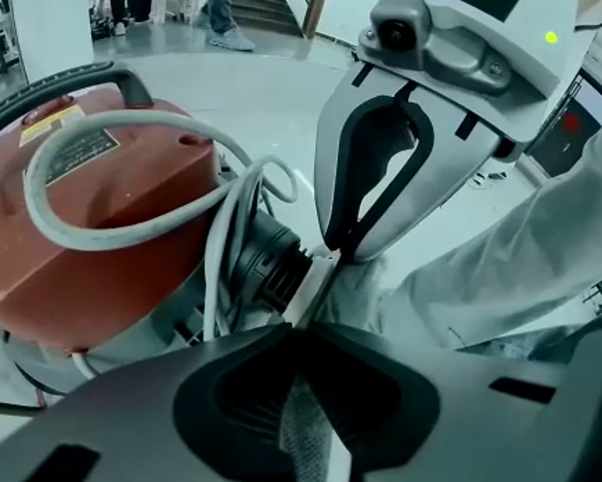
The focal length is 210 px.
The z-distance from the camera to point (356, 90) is one hundred eleven millimetres.
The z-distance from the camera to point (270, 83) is nine hundred forty-one millimetres.
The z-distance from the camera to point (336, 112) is one hundred twenty millimetres.
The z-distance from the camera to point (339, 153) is one hundred twenty-three millimetres.
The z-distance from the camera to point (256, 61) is eight hundred five millimetres.
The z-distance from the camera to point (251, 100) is nine hundred sixty-seven millimetres.
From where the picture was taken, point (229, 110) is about nine hundred thirty millimetres away.
